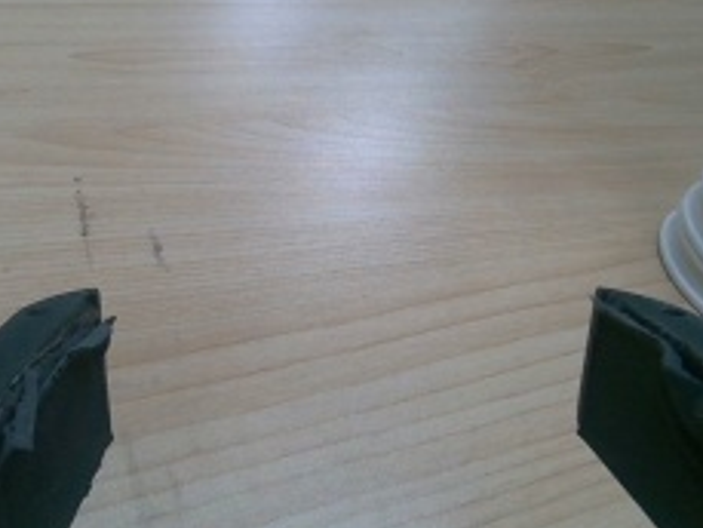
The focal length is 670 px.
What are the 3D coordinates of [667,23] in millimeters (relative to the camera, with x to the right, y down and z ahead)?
(201, -154, 457)

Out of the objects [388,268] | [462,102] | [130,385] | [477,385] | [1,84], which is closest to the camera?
[130,385]

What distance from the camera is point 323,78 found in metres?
0.307

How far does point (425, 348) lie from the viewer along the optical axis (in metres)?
0.205

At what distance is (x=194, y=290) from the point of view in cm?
19.8

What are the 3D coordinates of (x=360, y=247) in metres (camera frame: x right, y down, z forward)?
(0.002, -0.006, 0.231)

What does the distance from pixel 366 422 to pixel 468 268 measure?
0.256 ft

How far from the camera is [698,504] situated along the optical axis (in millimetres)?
80

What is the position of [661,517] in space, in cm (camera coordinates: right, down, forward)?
(3.9, 3.2, 8.7)

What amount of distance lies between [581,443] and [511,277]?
0.065 metres

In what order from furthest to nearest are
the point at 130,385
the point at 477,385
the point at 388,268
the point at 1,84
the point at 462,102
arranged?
the point at 462,102
the point at 1,84
the point at 388,268
the point at 477,385
the point at 130,385

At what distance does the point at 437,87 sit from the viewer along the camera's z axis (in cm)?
32.4

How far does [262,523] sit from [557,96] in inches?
10.65

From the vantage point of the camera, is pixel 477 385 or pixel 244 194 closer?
pixel 477 385

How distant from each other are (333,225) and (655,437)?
15.8 cm

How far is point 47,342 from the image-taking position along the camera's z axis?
3.06 inches

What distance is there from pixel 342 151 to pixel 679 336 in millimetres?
193

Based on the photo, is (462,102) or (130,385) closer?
(130,385)

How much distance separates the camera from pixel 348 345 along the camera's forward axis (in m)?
0.199

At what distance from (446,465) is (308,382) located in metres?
0.043

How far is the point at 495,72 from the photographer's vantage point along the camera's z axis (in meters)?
0.350

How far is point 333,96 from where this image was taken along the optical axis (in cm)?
29.7

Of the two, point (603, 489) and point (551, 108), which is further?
point (551, 108)
